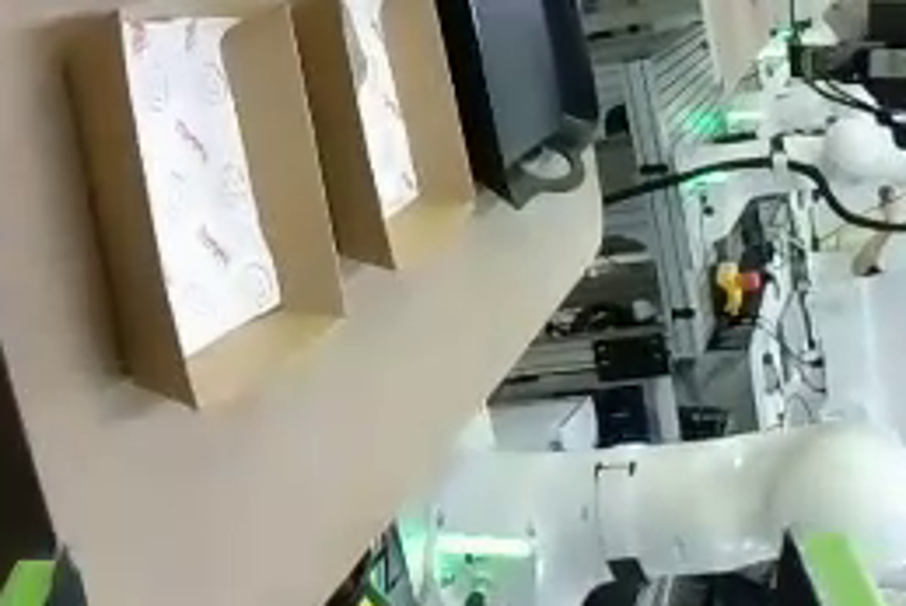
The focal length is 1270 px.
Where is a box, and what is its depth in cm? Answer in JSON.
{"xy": [222, 369], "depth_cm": 47.6}
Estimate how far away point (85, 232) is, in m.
0.429
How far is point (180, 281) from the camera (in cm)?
47.8
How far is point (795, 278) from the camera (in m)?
2.797
